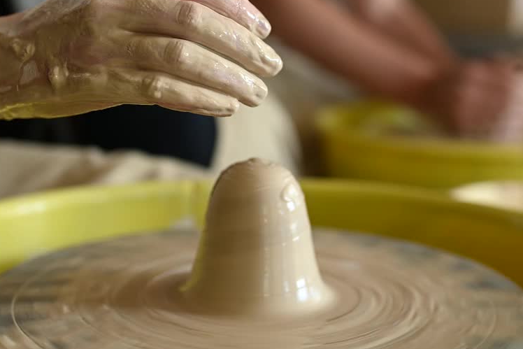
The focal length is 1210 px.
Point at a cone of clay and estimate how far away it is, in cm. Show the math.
Pixel: (257, 247)
Edges: (255, 159), (257, 315)
Apparent size = √((257 - 255)² + (315 - 159)²) = 156 px
Real size ≈ 8.0 cm
Distance = focal length · real size / apparent size = 1210 · 8.0 / 156 = 62.1 cm
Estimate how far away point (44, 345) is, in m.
0.575
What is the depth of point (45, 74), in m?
0.582
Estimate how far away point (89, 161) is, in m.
0.834
